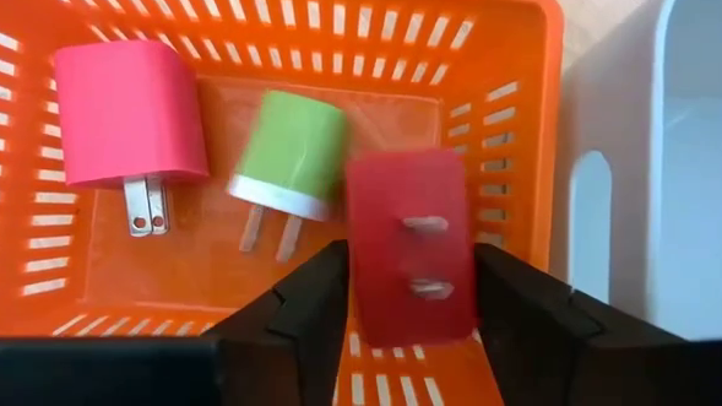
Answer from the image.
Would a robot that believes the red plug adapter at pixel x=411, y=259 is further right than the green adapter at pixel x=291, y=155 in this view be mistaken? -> No
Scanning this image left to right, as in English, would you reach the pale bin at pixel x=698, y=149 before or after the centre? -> After
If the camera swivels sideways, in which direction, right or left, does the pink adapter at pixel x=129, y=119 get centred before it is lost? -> Left
